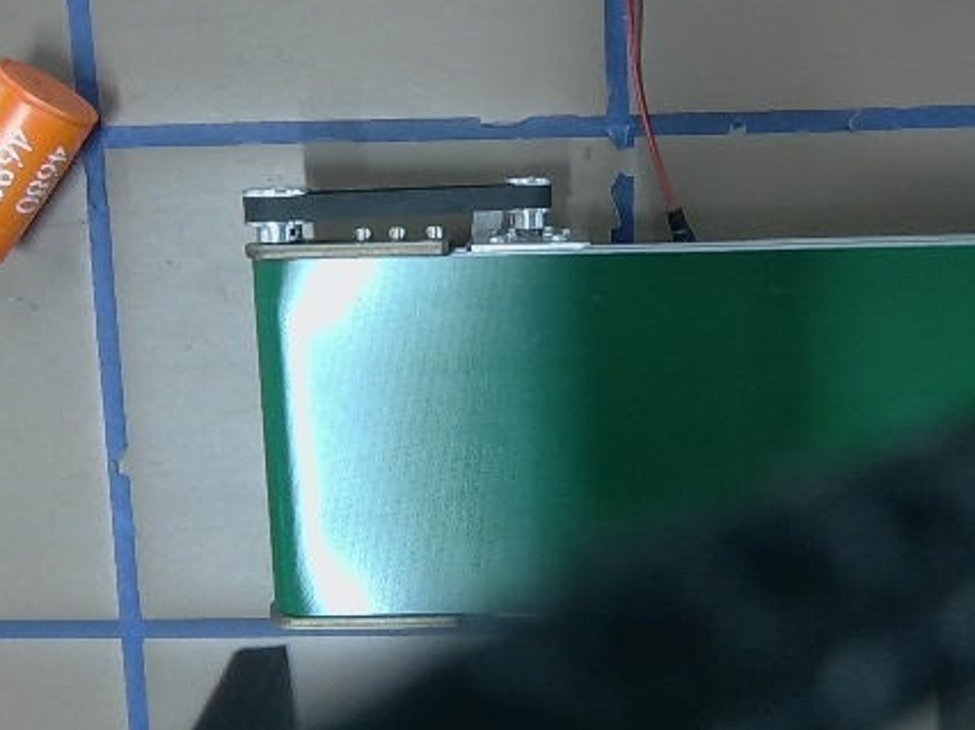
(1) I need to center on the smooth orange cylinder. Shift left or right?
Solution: left
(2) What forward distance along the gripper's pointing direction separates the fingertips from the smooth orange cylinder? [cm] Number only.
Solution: 29.2
